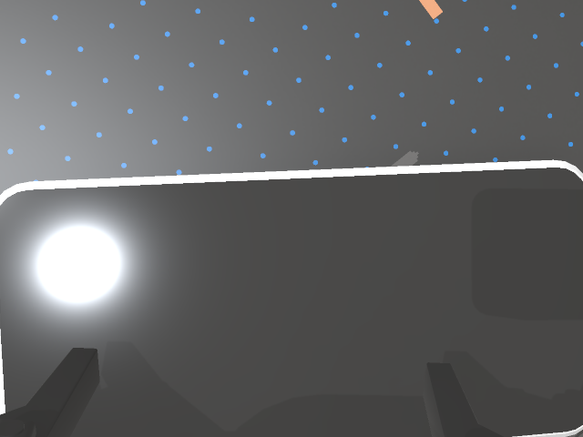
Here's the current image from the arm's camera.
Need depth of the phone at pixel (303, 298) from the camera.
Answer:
about 6.7 inches
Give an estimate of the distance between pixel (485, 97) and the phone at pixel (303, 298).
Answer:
about 2.8 inches
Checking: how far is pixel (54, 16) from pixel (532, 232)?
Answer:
about 5.2 inches
